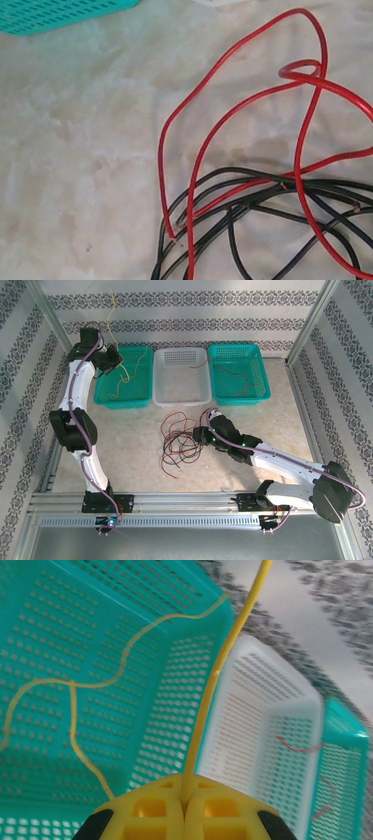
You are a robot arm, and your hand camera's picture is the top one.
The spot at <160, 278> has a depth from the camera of 27.5 cm.
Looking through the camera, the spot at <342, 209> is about 21.8 cm away.
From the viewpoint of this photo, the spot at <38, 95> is 43.8 cm away.
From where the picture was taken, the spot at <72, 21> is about 42.9 cm away.
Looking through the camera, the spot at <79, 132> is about 37.8 cm away.
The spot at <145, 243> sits 29.3 cm from the camera.
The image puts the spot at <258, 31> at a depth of 28.9 cm.
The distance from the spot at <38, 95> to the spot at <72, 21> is 8.0 cm.
